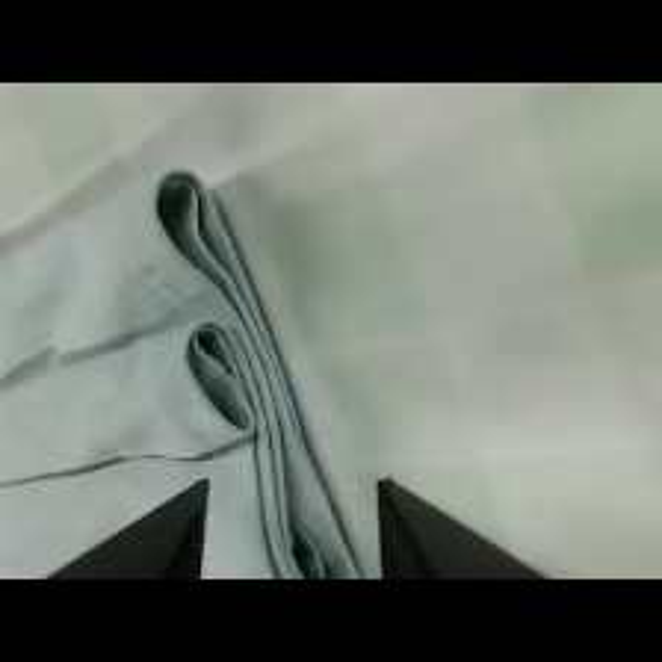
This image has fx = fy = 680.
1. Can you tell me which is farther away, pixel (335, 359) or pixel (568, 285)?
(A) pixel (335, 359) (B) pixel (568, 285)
(A)
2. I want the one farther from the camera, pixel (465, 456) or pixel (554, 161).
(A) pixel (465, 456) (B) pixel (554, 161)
(A)
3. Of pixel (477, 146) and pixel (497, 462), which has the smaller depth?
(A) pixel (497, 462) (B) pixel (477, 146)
(B)
